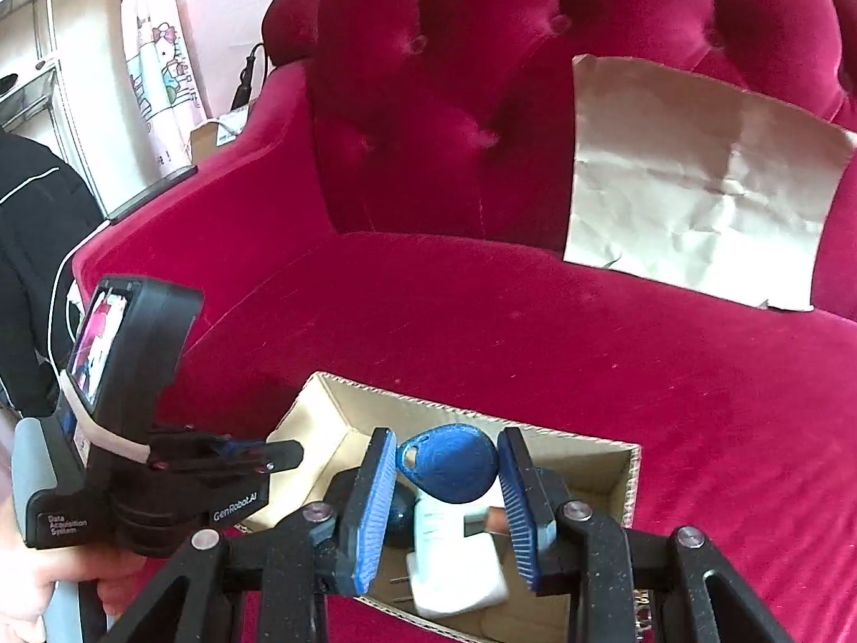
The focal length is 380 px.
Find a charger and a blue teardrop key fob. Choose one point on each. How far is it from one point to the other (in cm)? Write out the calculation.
Charger: at (455, 569), depth ≈ 18.5 cm
Blue teardrop key fob: at (452, 466), depth ≈ 11.0 cm
Offset in the image plane ≈ 8.7 cm
Depth offset = 18.5 − 11.0 = 7.5 cm
Total distance = √(offset in the image plane² + depth offset²) = √(8.7² + 7.5²) = 11.5 cm
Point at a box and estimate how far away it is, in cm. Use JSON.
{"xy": [324, 425], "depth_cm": 26.8}
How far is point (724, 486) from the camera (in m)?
0.209
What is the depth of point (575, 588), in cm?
6.0
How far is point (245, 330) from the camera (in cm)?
42.0
